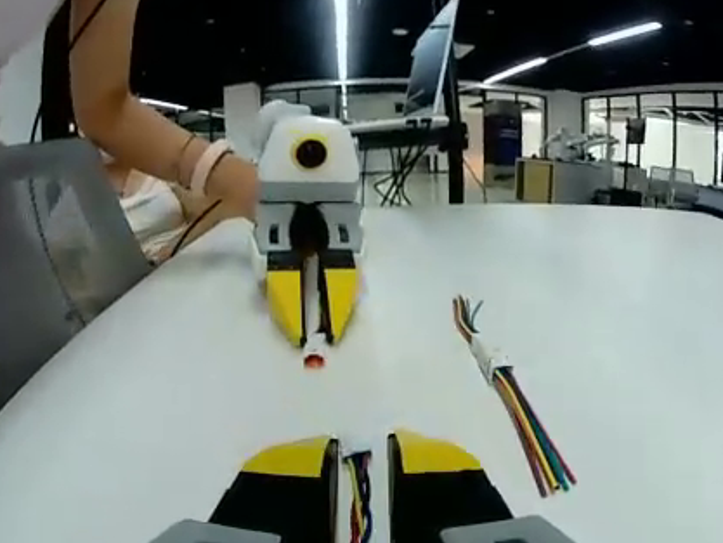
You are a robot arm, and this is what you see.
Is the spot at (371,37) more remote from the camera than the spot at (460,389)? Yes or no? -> Yes.
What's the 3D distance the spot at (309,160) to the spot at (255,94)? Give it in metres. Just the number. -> 5.758
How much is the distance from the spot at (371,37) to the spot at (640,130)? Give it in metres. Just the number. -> 3.816
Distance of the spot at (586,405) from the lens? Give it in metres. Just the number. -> 0.134
